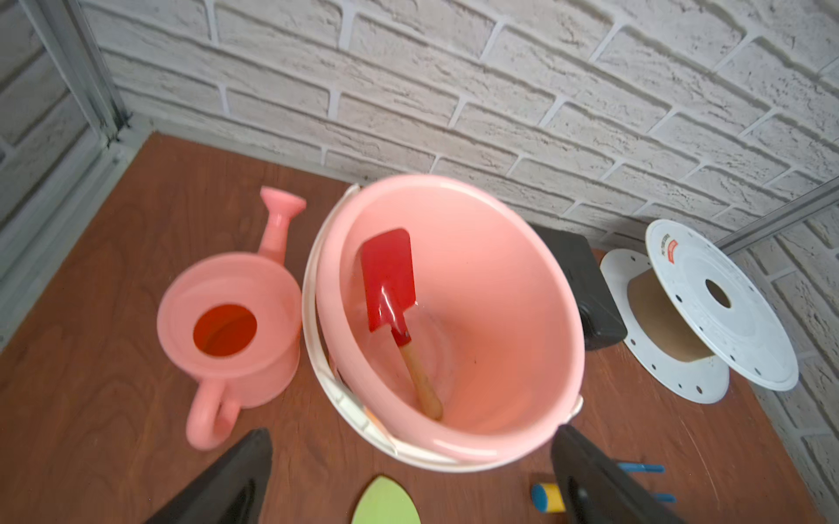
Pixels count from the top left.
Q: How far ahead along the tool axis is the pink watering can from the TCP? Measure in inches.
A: ~5.1 in
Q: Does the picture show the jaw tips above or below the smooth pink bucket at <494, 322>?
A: below
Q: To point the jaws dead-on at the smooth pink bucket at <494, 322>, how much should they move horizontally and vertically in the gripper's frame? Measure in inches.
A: 3.5 in to the right, then 4.3 in down
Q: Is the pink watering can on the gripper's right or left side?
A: left
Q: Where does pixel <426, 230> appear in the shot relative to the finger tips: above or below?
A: above
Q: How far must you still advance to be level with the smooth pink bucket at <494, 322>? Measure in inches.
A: ~8.0 in
